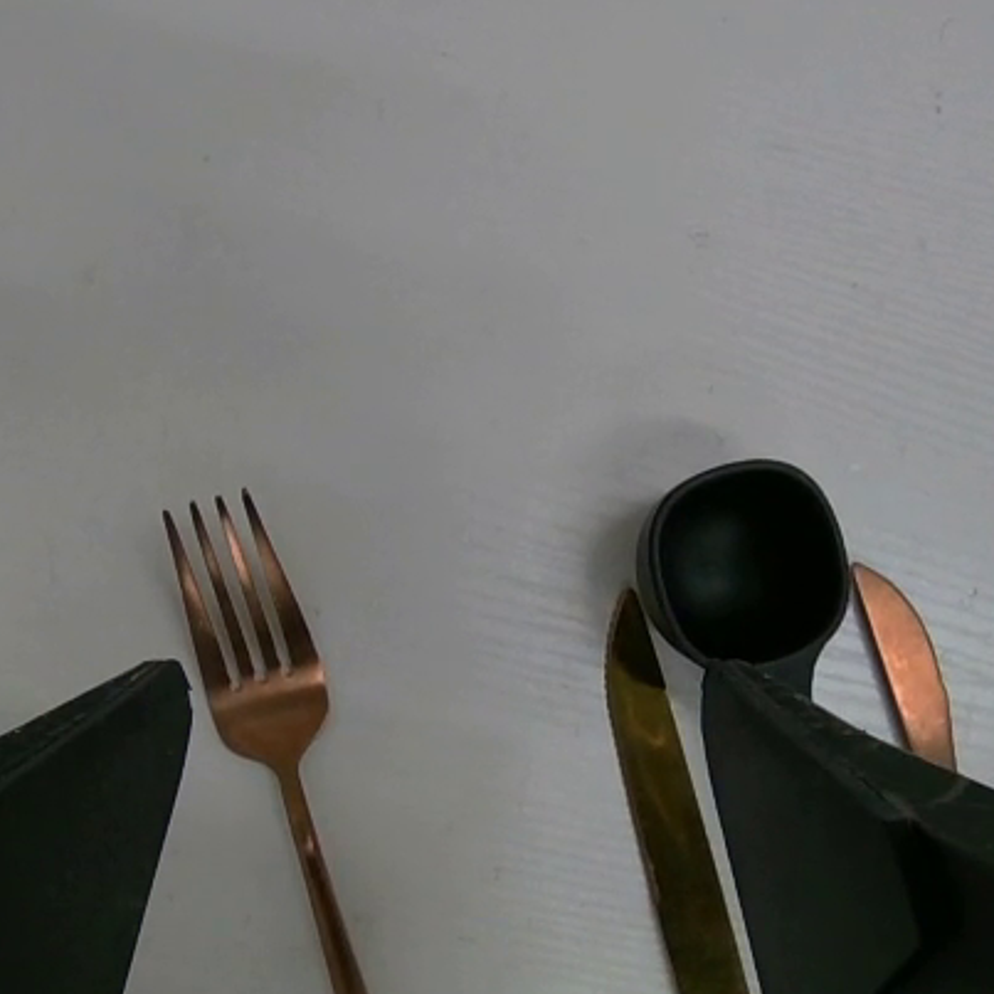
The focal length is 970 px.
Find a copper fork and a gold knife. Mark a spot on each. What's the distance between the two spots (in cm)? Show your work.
Copper fork: at (279, 711), depth ≈ 22.1 cm
Gold knife: at (662, 810), depth ≈ 22.7 cm
Gap across the image ≈ 9.2 cm
Depth gap = 22.7 − 22.1 = 0.6 cm
Total distance = √(gap across the image² + depth gap²) = √(9.2² + 0.6²) = 9.2 cm
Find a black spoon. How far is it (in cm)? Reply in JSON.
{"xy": [746, 558], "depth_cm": 22.5}
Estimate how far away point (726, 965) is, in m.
0.22
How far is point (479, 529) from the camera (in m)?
0.23
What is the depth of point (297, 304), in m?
0.24
